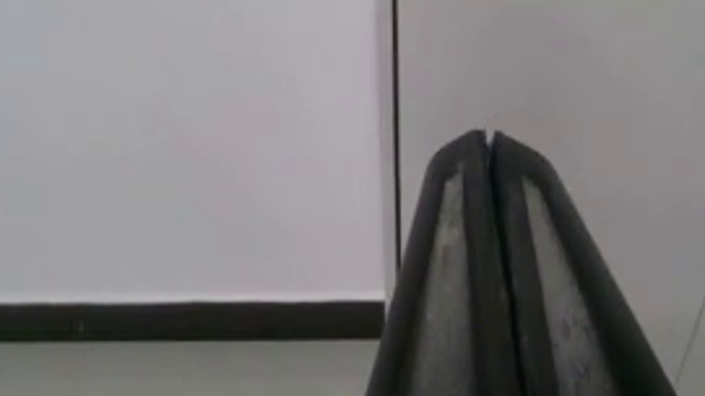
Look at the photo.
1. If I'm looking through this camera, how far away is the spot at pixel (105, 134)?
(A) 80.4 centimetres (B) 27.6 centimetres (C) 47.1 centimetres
(A) 80.4 centimetres
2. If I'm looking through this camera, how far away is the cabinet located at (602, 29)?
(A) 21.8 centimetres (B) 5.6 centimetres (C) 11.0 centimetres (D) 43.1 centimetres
(D) 43.1 centimetres
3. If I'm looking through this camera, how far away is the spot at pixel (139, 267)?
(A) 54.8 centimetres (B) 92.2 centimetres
(B) 92.2 centimetres
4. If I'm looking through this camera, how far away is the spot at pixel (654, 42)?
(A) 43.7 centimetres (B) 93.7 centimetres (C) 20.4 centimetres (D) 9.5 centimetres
(A) 43.7 centimetres
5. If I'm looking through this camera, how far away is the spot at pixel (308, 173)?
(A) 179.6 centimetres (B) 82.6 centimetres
(B) 82.6 centimetres
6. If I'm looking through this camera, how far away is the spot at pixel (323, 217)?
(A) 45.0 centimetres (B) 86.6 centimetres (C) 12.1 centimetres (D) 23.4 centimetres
(B) 86.6 centimetres
